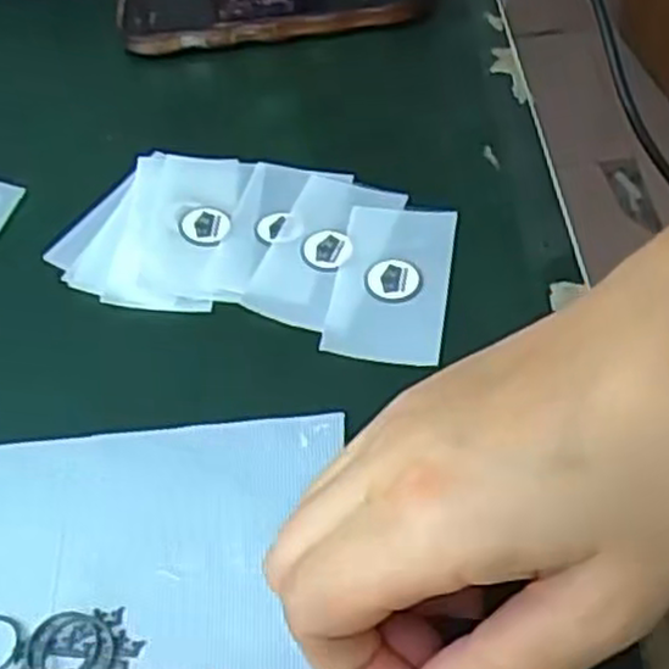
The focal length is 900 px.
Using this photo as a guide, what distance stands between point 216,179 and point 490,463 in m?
0.220

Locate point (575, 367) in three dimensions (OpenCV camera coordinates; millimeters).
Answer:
(53, 7, 193)

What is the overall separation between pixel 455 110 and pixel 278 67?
0.297 feet

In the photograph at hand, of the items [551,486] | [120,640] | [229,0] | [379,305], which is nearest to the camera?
[551,486]

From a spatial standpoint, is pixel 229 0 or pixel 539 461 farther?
pixel 229 0

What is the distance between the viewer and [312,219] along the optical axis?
1.137ft

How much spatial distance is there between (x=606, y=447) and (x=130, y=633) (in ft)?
0.473

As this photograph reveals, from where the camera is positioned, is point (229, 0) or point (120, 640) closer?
point (120, 640)

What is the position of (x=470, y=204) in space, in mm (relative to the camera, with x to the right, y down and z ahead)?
(53, -50, 346)

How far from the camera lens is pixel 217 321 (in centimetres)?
32.4

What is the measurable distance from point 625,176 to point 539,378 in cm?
135.5

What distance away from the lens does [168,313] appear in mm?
327

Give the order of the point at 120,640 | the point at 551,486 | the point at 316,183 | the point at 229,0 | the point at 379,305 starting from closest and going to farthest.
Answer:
the point at 551,486, the point at 120,640, the point at 379,305, the point at 316,183, the point at 229,0

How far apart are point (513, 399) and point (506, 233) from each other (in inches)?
6.06

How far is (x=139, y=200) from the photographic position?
1.175 ft

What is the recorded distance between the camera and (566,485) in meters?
0.177

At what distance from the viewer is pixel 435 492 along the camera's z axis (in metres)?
0.182

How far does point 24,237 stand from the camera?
0.367 metres

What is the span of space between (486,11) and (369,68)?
0.074 m

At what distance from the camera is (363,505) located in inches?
7.74

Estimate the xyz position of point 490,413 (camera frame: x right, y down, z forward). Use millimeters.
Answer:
(33, 17, 191)

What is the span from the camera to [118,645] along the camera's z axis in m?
0.247
